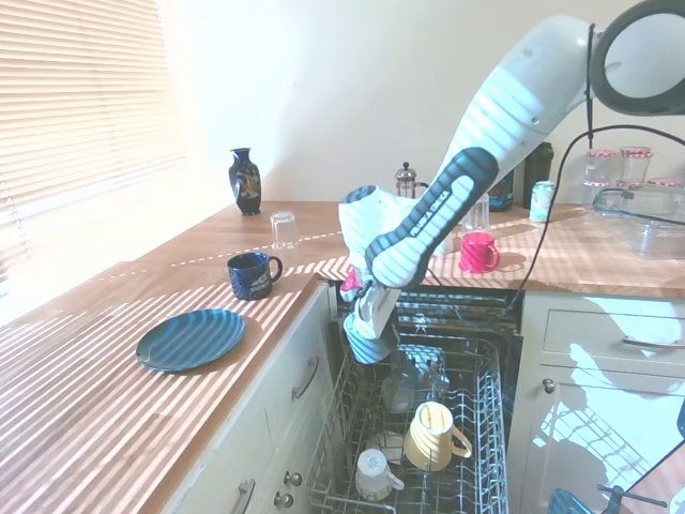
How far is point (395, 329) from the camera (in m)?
0.886
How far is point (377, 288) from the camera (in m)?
0.795
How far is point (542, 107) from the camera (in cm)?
51.8
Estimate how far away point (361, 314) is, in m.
0.760
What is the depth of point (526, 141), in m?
0.552
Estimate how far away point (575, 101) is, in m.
0.514
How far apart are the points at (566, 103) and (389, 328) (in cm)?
51.9
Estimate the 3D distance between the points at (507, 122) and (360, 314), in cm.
39.3
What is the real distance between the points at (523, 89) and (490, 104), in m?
0.043
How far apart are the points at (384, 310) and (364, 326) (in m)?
0.062
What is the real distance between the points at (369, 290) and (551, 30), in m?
0.480
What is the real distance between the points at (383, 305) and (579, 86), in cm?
47.2
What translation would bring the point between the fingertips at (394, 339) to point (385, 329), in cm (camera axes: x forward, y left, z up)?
-3.2, 2.2, 2.8
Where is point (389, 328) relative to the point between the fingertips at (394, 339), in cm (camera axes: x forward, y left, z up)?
-3.9, 1.6, 3.2
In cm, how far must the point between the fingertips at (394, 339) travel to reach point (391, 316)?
7.6
